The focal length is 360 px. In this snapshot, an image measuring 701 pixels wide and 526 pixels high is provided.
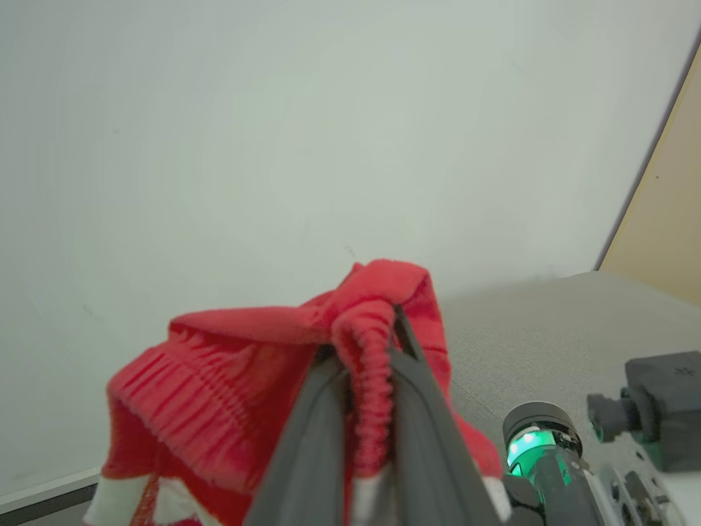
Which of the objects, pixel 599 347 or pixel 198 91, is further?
pixel 599 347

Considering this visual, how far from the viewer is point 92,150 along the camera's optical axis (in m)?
0.419

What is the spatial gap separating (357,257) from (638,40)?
112.7 centimetres

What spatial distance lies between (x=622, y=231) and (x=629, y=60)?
0.683 m

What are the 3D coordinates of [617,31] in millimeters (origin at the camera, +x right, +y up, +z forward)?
(730, 635, 942)

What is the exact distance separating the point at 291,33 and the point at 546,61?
0.644 m

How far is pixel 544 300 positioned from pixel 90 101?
2.980 feet

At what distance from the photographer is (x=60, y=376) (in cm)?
48.2

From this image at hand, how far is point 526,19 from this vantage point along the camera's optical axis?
0.735 meters

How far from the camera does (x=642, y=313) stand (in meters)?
0.833

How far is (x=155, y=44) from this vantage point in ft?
1.369

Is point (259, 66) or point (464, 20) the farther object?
point (464, 20)

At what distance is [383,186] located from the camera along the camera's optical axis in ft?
2.280

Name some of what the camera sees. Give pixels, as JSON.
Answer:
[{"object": "ribbed red band", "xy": [365, 343]}]

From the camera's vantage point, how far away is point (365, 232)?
0.712 meters

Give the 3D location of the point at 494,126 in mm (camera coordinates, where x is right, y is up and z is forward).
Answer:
(328, 311, 809)

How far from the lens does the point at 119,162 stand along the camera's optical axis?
1.437 feet

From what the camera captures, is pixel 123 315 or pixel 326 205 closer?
pixel 123 315
